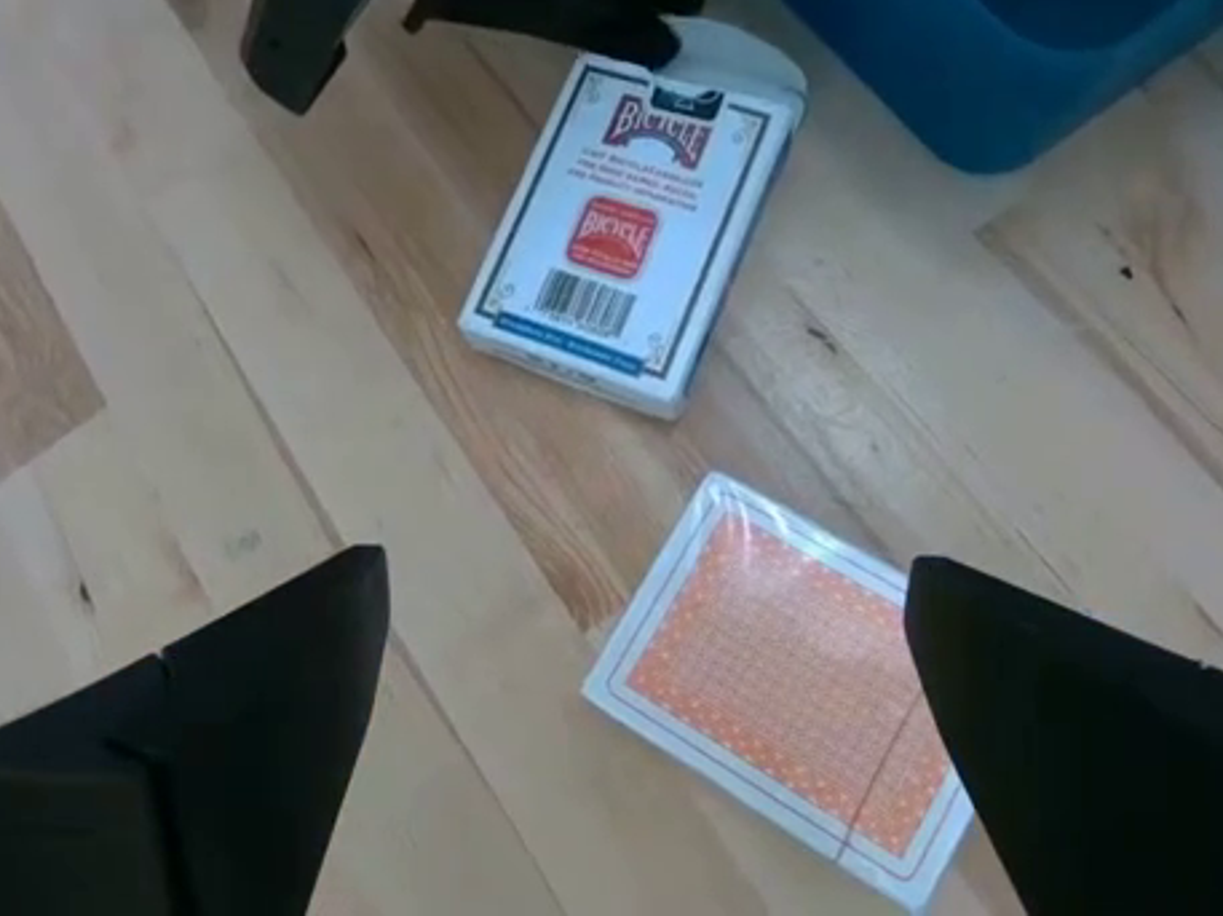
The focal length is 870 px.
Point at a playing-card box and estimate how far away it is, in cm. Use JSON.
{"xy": [756, 670], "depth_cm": 21.1}
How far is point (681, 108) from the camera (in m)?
0.25
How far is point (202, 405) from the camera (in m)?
0.27
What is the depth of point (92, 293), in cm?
28.8
